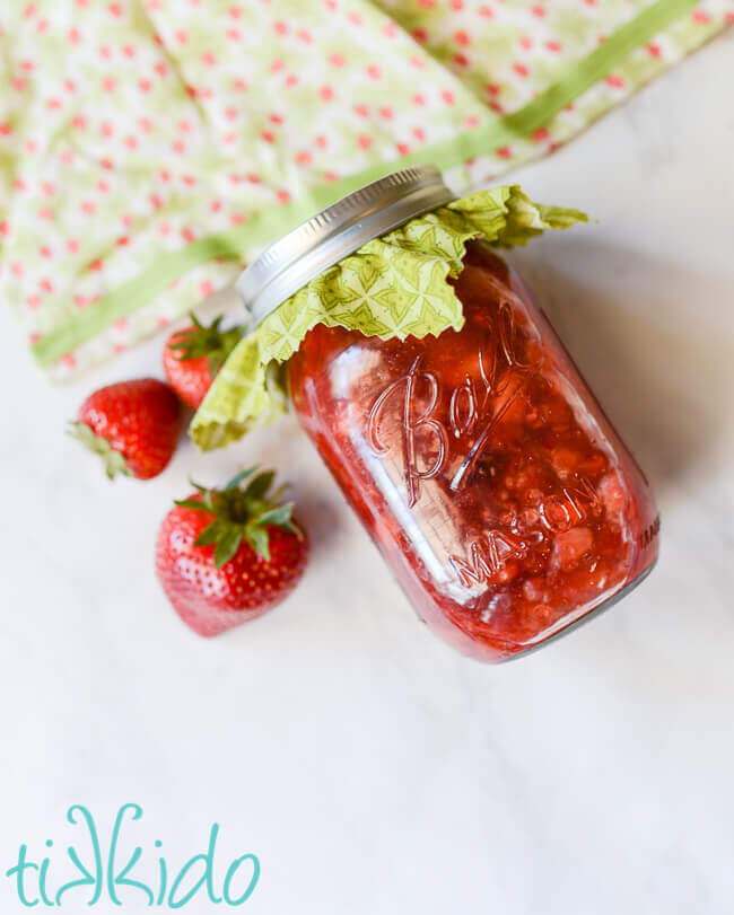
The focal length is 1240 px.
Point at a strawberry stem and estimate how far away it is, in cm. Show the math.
Pixel: (241, 515)
Edge pixels: (194, 542), (291, 502)
Apparent size = sqrt((291 - 194)**2 + (542 - 502)**2) = 105 px
True size ~ 3.3 cm
Distance = focal length * true size / apparent size = 1240 * 3.3 / 105 = 39.0 cm
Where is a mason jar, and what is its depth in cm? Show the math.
Pixel: (466, 447)
Edge pixels: (317, 217), (582, 619)
Apparent size = sqrt((582 - 317)**2 + (619 - 217)**2) = 481 px
True size ~ 13.0 cm
Distance = focal length * true size / apparent size = 1240 * 13.0 / 481 = 33.5 cm
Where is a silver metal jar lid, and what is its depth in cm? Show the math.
Pixel: (338, 235)
Edge pixels: (241, 296), (439, 172)
Apparent size = sqrt((439 - 241)**2 + (296 - 172)**2) = 234 px
True size ~ 6.3 cm
Distance = focal length * true size / apparent size = 1240 * 6.3 / 234 = 33.4 cm
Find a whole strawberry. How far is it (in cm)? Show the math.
Pixel: (230, 553)
Edge pixels: (178, 614), (282, 487)
Apparent size = sqrt((282 - 178)**2 + (614 - 487)**2) = 164 px
True size ~ 5.1 cm
Distance = focal length * true size / apparent size = 1240 * 5.1 / 164 = 38.6 cm
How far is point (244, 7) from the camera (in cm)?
41.0
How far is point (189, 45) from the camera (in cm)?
41.4
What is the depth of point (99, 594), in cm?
41.9
